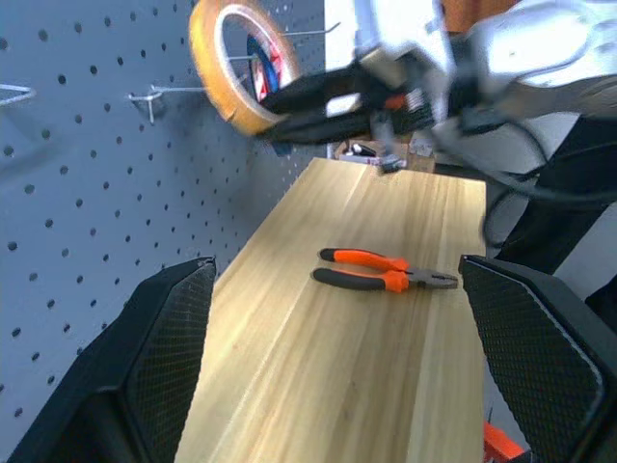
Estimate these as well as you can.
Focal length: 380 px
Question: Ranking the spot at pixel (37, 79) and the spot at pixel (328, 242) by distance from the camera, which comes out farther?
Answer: spot at pixel (328, 242)

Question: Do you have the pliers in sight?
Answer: yes

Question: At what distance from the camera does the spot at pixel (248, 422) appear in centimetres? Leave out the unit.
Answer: 29.6

